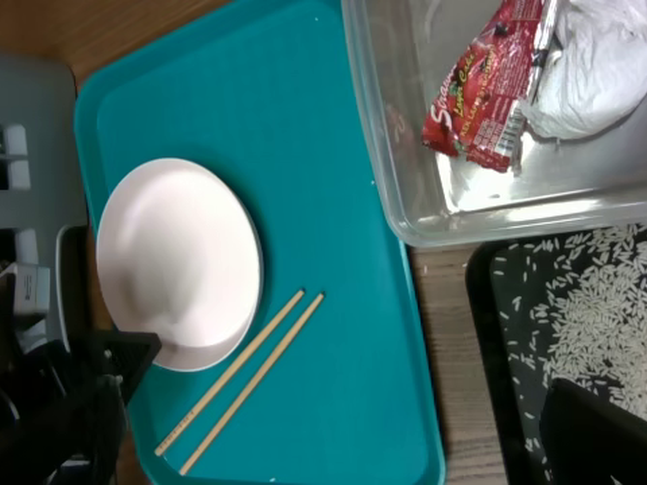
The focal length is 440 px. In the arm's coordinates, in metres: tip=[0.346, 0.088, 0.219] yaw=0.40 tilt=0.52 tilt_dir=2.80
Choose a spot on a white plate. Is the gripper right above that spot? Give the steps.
White plate: at (179, 262)
Spot straight below the gripper: (459, 265)
Error right in the picture ≈ -0.250 m
Error up in the picture ≈ -0.014 m
Picture right, in the arm's axes = (cos(yaw), sin(yaw)) = (cos(0.40), sin(0.40)) = (0.921, 0.389)
Picture up, in the arm's axes = (-sin(yaw), cos(yaw)) = (-0.389, 0.921)
Move = error right × picture right + error up × picture up = -0.250 × (0.921, 0.389) + (-0.014) × (-0.389, 0.921) = (-0.225, -0.110) m
Target = tip + move = (0.346, 0.088) + (-0.225, -0.110) = (0.121, -0.022) m
Distance to move = √((-0.225)² + (-0.110)²) = 0.250 m
Lined up (within 0.02 m)? 0.250 ≥ 0.02, so no
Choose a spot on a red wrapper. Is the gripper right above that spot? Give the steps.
Red wrapper: at (473, 125)
Spot straight below the gripper: (459, 265)
Error right in the picture ≈ 0.008 m
Error up in the picture ≈ 0.091 m
Picture right, in the arm's axes = (cos(yaw), sin(yaw)) = (cos(0.40), sin(0.40)) = (0.921, 0.389)
Picture up, in the arm's axes = (-sin(yaw), cos(yaw)) = (-0.389, 0.921)
Move = error right × picture right + error up × picture up = 0.008 × (0.921, 0.389) + 0.091 × (-0.389, 0.921) = (-0.028, 0.087) m
Target = tip + move = (0.346, 0.088) + (-0.028, 0.087) = (0.318, 0.175) m
Distance to move = √((-0.028)² + 0.087²) = 0.091 m
Lined up (within 0.02 m)? 0.091 ≥ 0.02, so no
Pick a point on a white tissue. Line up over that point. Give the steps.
White tissue: at (599, 80)
Spot straight below the gripper: (459, 265)
Error right in the picture ≈ 0.072 m
Error up in the picture ≈ 0.107 m
Picture right, in the arm's axes = (cos(yaw), sin(yaw)) = (cos(0.40), sin(0.40)) = (0.921, 0.389)
Picture up, in the arm's axes = (-sin(yaw), cos(yaw)) = (-0.389, 0.921)
Move = error right × picture right + error up × picture up = 0.072 × (0.921, 0.389) + 0.107 × (-0.389, 0.921) = (0.025, 0.127) m
Target = tip + move = (0.346, 0.088) + (0.025, 0.127) = (0.371, 0.215) m
Distance to move = √(0.025² + 0.127²) = 0.129 m
Lined up already (within 0.02 m)? 0.129 ≥ 0.02, so no
